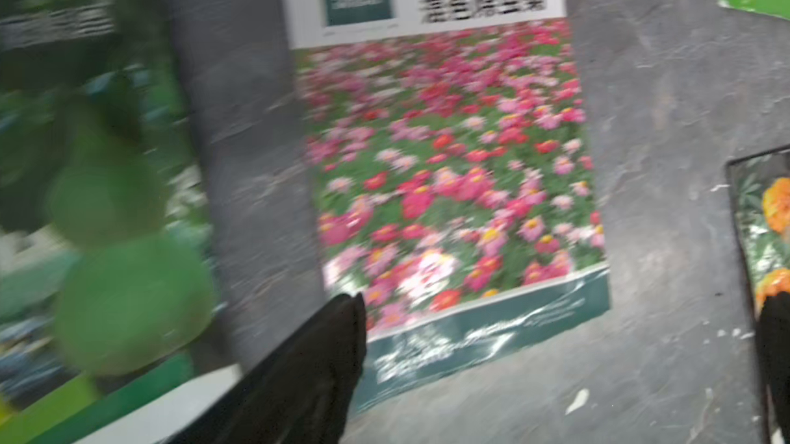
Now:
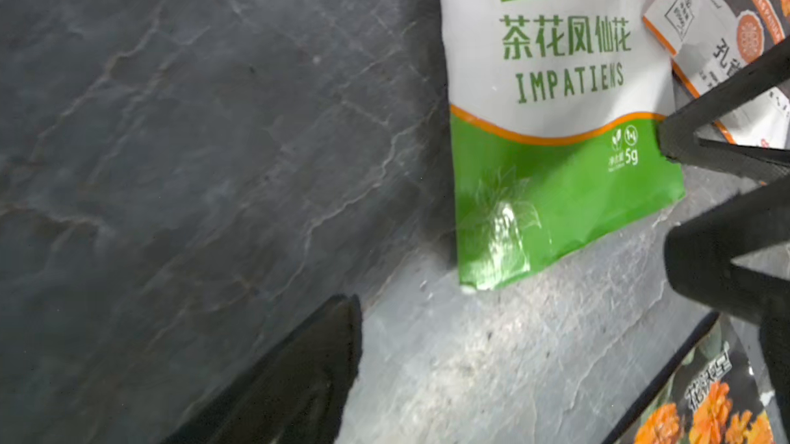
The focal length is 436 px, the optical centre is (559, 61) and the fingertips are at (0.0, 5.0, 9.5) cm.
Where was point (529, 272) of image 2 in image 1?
[754, 13]
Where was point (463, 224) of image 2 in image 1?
out of view
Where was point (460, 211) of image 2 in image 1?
out of view
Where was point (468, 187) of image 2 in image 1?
out of view
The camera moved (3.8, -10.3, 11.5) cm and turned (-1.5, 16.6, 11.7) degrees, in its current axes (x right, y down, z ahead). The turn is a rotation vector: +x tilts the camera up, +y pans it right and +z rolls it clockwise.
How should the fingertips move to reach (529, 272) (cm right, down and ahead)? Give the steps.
Match in image 1: (754, 13)
Lens distortion: small
Corrected for the turn = (754, 13) rotated by (1.5, -16.6, -11.7) degrees = (604, -18)
Parallax in y = -18 - 272 = -290 px
Pixels from centre = -18 - 61 = -79 px
Depth = (focal length · move down - pixels from centre · move ahead) / parallax = (436 · (-10.3) - (-79) · 11.5) / (-290) = (-4490.8 - (-908.5)) / (-290) = -3582.3 / (-290) = 12.4 cm
Right of the camera ≈ -0.8 cm
Down from the camera ≈ 5.6 cm
Offset = (right, down, depth) - fingertips = (-0.8, 5.6, 12.4) - (0.0, 5.0, 9.5) = (-0.8, 0.6, 2.9) cm
If I closed now, would that point be between the fingertips? no
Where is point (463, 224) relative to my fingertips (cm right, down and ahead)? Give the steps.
Match in image 1: out of view, so can't triangulate
Depth ≈ 12.0 cm
Right of the camera ≈ -2.6 cm
Down from the camera ≈ 4.2 cm
Offset = (right, down, depth) - fingertips = (-2.6, 4.2, 12.0) - (0.0, 5.0, 9.5) = (-2.6, -0.8, 2.5) cm
If I closed now, would that point be between the fingertips? no
